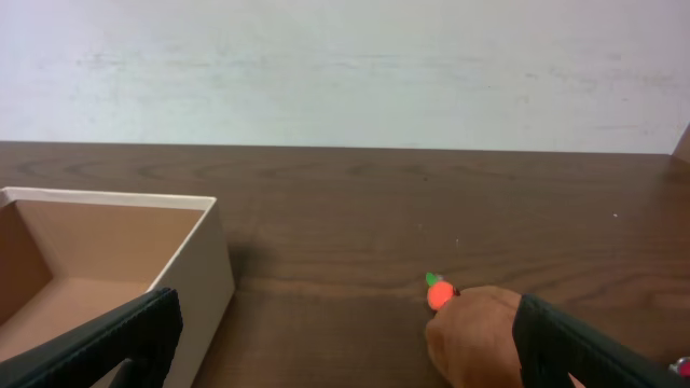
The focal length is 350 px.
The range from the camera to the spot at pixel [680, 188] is 0.497 m.
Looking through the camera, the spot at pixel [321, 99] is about 0.559 m away.
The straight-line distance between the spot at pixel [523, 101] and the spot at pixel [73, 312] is 0.629 m.
